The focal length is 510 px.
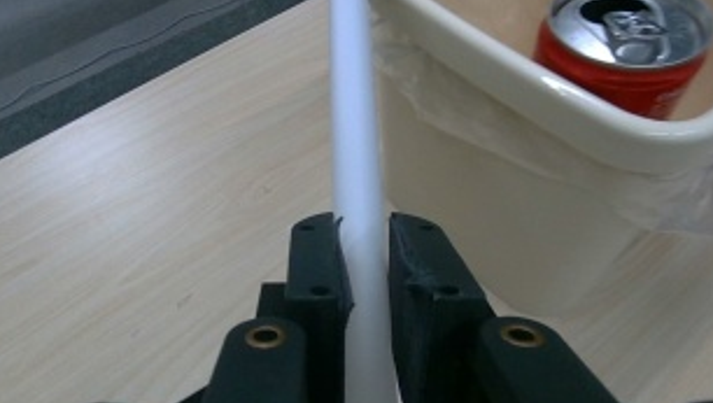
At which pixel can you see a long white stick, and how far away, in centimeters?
[357,154], 11.1 centimeters

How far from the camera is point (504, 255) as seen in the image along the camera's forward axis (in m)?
0.264

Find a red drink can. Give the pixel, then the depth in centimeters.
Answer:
(630, 43), 18.3 centimeters

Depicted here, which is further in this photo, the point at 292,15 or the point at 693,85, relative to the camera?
the point at 292,15

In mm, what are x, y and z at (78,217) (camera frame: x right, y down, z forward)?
(-191, 11, 333)

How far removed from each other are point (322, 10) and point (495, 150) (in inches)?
12.55

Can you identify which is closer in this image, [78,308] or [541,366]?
[541,366]

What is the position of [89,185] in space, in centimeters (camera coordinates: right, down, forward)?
(-19.2, -1.2, 35.2)

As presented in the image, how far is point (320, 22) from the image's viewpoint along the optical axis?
466 mm

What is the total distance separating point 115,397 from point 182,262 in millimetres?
87

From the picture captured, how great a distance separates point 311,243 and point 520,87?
12.2 cm

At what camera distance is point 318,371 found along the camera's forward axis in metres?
0.077

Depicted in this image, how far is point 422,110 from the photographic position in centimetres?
22.7

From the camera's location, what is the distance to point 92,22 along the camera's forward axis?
1641 millimetres

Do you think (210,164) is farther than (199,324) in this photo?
Yes

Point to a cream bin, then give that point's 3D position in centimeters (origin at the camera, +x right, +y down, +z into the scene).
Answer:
(530, 94), at (6.0, -3.7, 18.3)

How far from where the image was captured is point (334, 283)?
0.080 metres

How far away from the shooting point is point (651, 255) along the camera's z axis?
0.307 m

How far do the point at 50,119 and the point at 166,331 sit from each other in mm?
1340

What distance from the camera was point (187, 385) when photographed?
0.858ft
